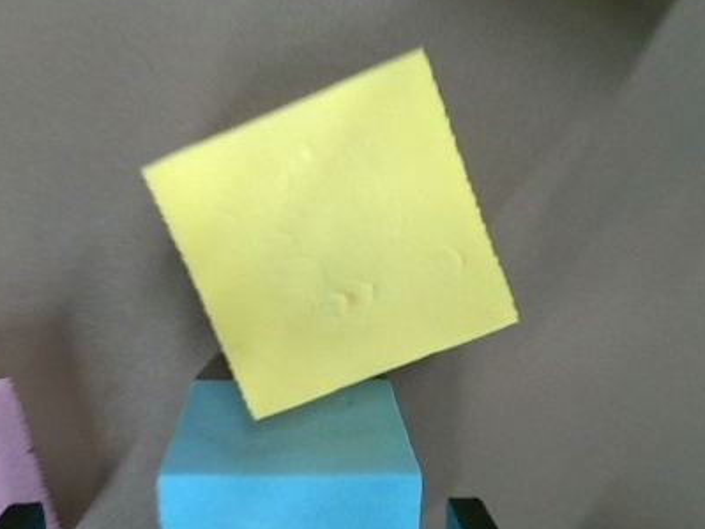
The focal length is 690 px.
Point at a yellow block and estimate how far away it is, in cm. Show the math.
Pixel: (325, 223)
Opposite edges: (199, 293), (468, 185)
Size in pixels = √((468 - 199)² + (293 - 185)²) = 290 px
Physical size ≈ 5.9 cm
Distance from the camera = focal length · physical size / size in pixels = 690 · 5.9 / 290 = 14.0 cm
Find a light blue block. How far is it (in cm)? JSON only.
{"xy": [290, 512], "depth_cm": 14.8}
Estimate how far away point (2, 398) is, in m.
0.206
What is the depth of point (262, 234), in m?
0.138
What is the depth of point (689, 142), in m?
0.196
